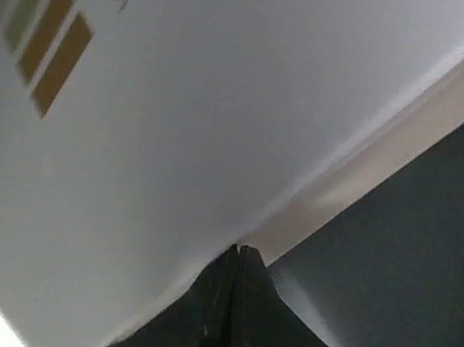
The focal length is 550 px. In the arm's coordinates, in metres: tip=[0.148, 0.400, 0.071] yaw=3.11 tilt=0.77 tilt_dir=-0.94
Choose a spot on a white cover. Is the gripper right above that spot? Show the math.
White cover: pixel (218, 35)
Spot straight below the gripper: (236, 253)
Error right in the image: about -0.003 m
Error up in the image: about 0.058 m
Image right, in the arm's axes = (cos(yaw), sin(yaw)) = (cos(3.11), sin(3.11)) = (-1.000, 0.032)
Image up, in the arm's axes = (-sin(yaw), cos(yaw)) = (-0.032, -1.000)
Move = error right * image right + error up * image up = -0.003 * (-1.000, 0.032) + 0.058 * (-0.032, -1.000) = (0.001, -0.058) m
Target = tip + move = (0.148, 0.400) + (0.001, -0.058) = (0.149, 0.342) m
Distance to move = sqrt(0.001^2 + (-0.058)^2) = 0.058 m
Lined up (within 0.02 m)? 0.058 >= 0.02, so no
